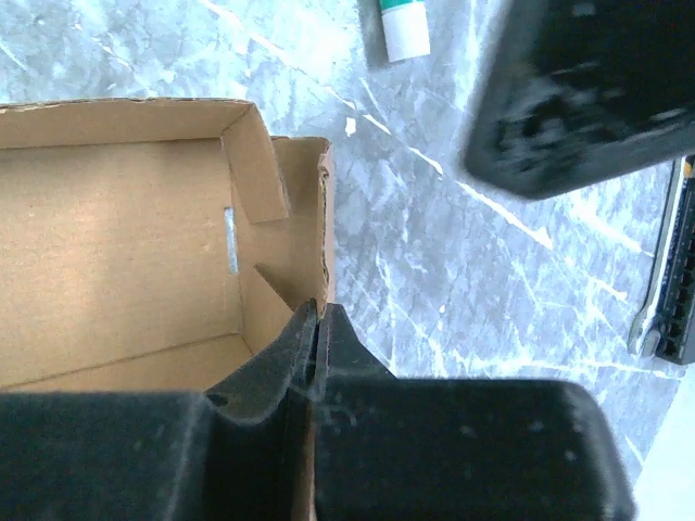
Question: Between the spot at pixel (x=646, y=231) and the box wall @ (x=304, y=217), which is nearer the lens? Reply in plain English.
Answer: In the depth comparison of the box wall @ (x=304, y=217) and the spot at pixel (x=646, y=231), the closer one is the box wall @ (x=304, y=217).

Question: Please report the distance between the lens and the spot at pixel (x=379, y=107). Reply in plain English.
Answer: The camera depth at the spot at pixel (x=379, y=107) is 0.231 m.

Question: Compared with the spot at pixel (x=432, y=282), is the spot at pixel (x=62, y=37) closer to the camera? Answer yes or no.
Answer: Yes

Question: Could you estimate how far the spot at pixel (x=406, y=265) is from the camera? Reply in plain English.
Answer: The spot at pixel (x=406, y=265) has a depth from the camera of 0.261 m.

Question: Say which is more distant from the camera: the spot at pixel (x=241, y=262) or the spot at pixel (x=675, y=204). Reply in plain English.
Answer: Between the spot at pixel (x=241, y=262) and the spot at pixel (x=675, y=204), the more distant from the lens is the spot at pixel (x=675, y=204).

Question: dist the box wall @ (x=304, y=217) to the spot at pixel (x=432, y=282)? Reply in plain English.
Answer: A straight line from the box wall @ (x=304, y=217) to the spot at pixel (x=432, y=282) would be 0.132 m long.

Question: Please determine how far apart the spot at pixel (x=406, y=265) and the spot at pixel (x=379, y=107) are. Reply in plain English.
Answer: A string stretched from the spot at pixel (x=406, y=265) to the spot at pixel (x=379, y=107) would measure 0.085 m.

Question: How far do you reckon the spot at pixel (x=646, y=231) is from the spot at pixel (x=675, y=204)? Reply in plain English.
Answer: Going straight from the spot at pixel (x=646, y=231) to the spot at pixel (x=675, y=204) covers 0.035 m.

